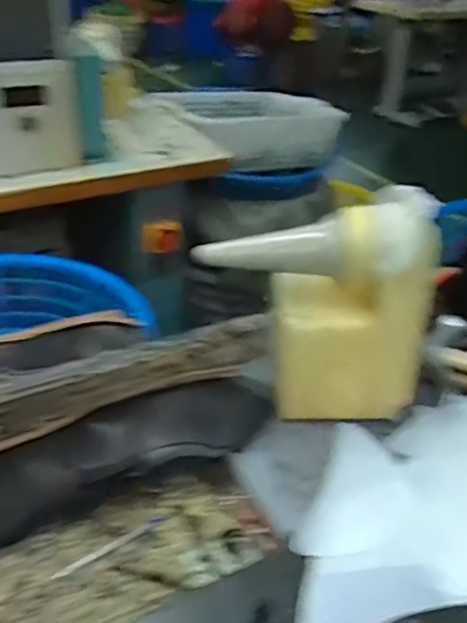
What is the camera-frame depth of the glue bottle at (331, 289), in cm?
55.0
